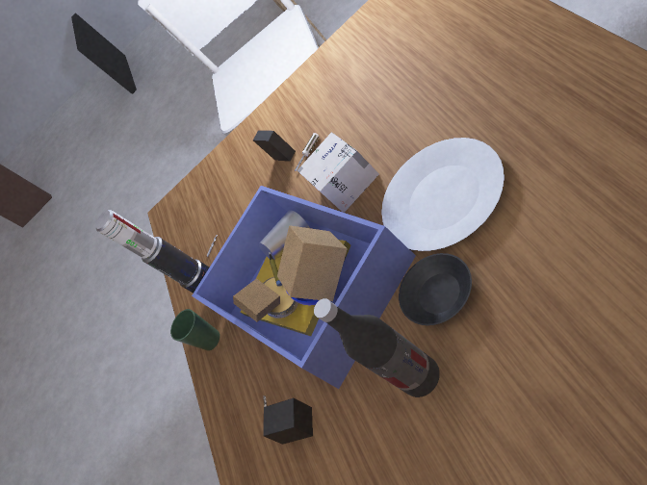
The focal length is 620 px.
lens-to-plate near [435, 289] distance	1.17 m
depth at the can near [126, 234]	1.31 m
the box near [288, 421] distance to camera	1.15 m
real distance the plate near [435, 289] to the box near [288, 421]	0.37 m
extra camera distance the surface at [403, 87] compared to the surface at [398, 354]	0.52 m
